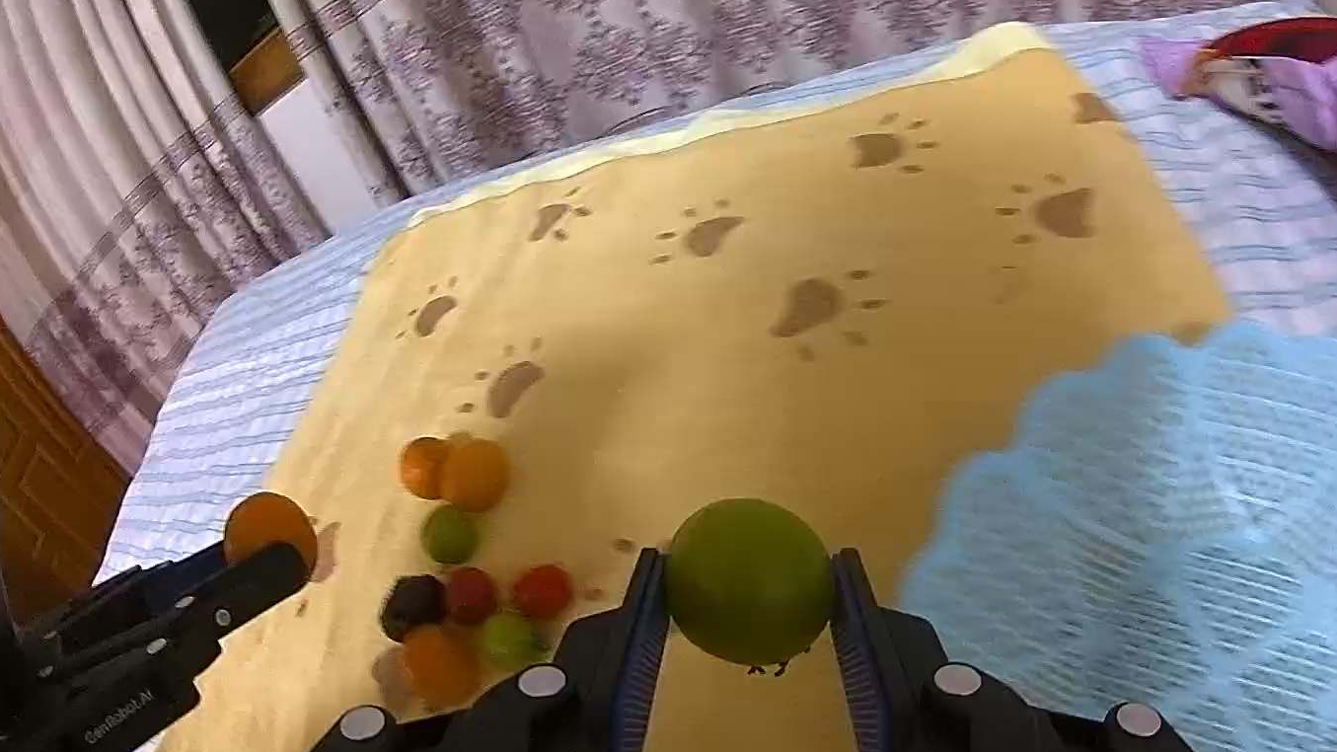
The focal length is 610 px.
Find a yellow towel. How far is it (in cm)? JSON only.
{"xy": [808, 310], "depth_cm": 31.3}
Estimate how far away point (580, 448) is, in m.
0.309
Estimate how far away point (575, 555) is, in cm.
27.1
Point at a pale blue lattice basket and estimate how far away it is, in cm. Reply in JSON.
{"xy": [1235, 533], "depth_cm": 16.3}
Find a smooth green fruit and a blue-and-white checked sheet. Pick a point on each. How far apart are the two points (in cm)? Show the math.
Smooth green fruit: at (748, 577), depth ~ 10.6 cm
Blue-and-white checked sheet: at (233, 443), depth ~ 45.5 cm
Difference across the image ~ 52.1 cm
Depth difference = 45.5 - 10.6 = 34.9 cm
Distance = sqrt(difference across the image**2 + depth difference**2) = sqrt(52.1**2 + 34.9**2) = 62.7 cm
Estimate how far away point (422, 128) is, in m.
0.724
